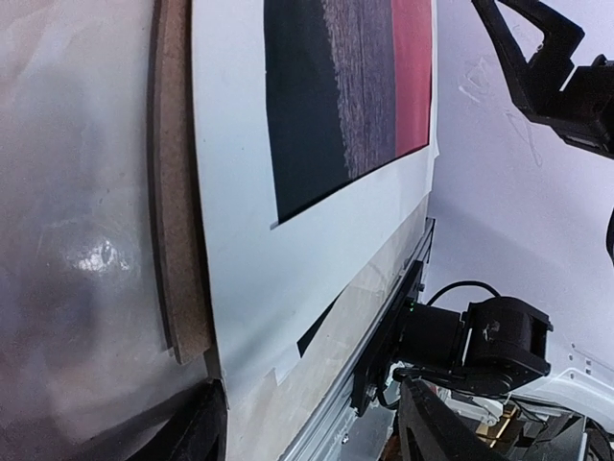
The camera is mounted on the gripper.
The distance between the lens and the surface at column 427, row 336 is twenty-nine centimetres.
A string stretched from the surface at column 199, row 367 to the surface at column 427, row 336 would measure twenty-five centimetres.
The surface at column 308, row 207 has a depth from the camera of twelve centimetres.
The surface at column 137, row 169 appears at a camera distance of six centimetres.
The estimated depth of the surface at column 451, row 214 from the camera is forty-seven centimetres.
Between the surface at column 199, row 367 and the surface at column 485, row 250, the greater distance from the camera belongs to the surface at column 485, row 250.
